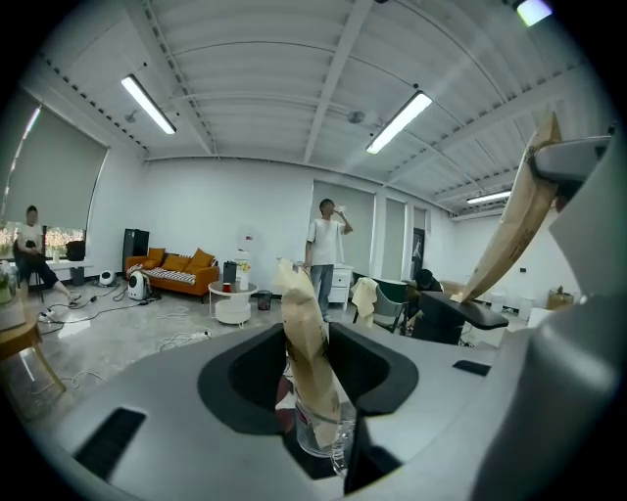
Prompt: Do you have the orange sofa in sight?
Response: yep

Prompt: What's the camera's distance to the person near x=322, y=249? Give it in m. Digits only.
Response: 1.83

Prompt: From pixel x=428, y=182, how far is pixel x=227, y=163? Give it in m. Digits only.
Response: 4.27

